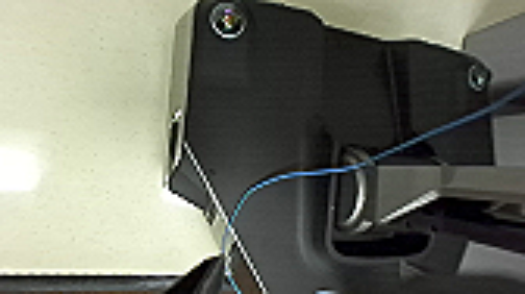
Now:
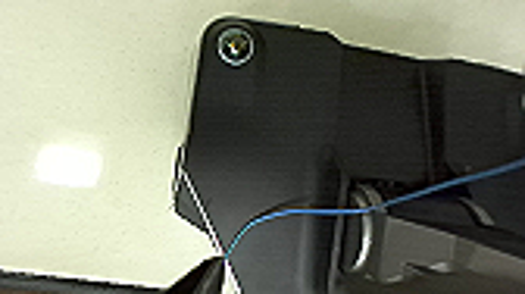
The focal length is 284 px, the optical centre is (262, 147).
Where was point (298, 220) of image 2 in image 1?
[294, 184]
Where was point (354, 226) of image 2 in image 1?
[347, 185]
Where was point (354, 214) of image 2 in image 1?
[348, 171]
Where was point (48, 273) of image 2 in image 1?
[18, 270]
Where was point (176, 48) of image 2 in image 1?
[149, 28]
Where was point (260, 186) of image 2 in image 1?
[258, 154]
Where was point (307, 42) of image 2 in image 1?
[292, 19]
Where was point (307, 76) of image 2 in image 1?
[295, 51]
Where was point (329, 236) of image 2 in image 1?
[324, 194]
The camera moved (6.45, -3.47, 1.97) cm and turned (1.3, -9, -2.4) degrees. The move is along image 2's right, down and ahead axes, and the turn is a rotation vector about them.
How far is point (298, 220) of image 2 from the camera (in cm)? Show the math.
In image 1: (294, 184)
Lens distortion: small
Corrected for the turn = (294, 184) rotated by (-1.3, 9, 2.4) degrees = (339, 194)
Parallax in x = 339 − 298 = 41 px
Pixels from centre = 339 − 262 = 77 px
Depth = (focal length × move right − pixels from centre × move ahead) / parallax = (284 × 6.45 − 77 × 1.97) / 41 = (1831.8 − 151.69) / 41 = 1680.11 / 41 = 41.0 cm
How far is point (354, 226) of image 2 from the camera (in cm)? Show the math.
In image 1: (347, 185)
Lens distortion: small
Corrected for the turn = (347, 185) rotated by (-1.3, 9, 2.4) degrees = (397, 199)
Parallax in x = 397 − 354 = 43 px
Pixels from centre = 397 − 262 = 135 px
Depth = (focal length × move right − pixels from centre × move ahead) / parallax = (284 × 6.45 − 135 × 1.97) / 43 = (1831.8 − 265.95) / 43 = 1565.85 / 43 = 36.4 cm
